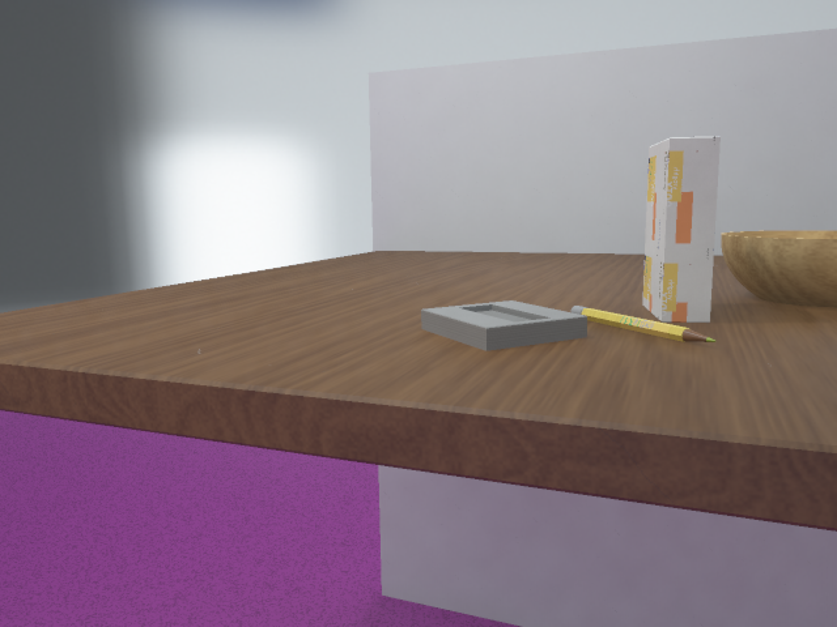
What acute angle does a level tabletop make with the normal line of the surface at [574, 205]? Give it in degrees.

0

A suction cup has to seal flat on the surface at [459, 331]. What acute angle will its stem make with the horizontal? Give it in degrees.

0

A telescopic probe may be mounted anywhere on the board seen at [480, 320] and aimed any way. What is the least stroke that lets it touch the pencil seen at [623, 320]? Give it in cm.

3.5

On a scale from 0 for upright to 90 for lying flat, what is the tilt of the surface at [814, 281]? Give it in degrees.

34

